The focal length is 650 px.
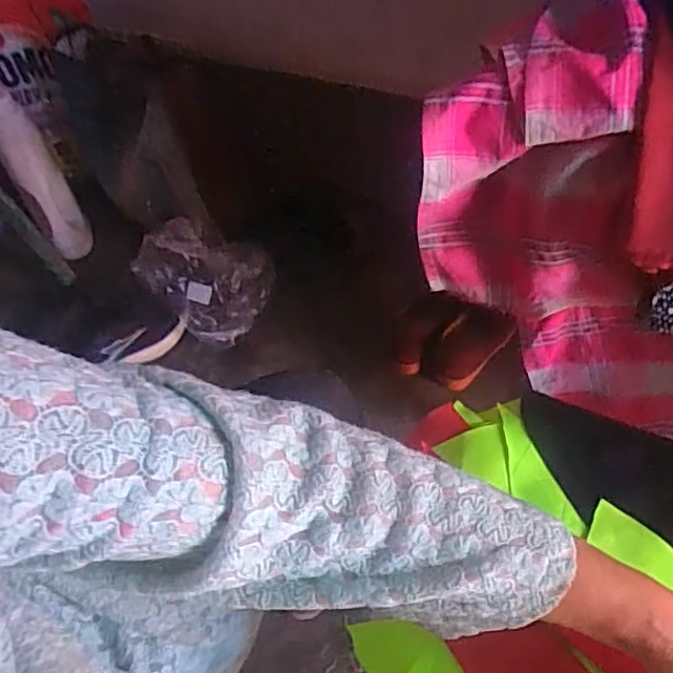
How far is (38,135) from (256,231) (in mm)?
382

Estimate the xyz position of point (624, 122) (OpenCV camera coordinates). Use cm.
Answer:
(24.2, -17.3, 51.4)

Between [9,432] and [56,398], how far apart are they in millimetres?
20

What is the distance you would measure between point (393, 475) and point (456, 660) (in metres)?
0.188

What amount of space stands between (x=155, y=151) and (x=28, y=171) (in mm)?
207

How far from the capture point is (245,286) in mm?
1104

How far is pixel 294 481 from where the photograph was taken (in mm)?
300

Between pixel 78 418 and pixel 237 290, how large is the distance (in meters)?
0.867

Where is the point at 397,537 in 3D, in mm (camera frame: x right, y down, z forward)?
(33, 99, 305)

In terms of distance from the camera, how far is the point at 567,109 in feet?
1.736

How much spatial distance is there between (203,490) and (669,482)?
0.358 meters

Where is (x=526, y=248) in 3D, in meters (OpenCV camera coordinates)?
(0.194, -0.083, 0.621)

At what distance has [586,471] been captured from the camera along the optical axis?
18.64 inches

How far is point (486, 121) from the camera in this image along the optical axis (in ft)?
1.871

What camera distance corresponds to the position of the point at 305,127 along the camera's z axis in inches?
47.26

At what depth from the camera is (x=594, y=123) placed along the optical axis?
1.722ft

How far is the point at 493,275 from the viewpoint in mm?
674

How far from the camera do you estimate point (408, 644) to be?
1.397 feet
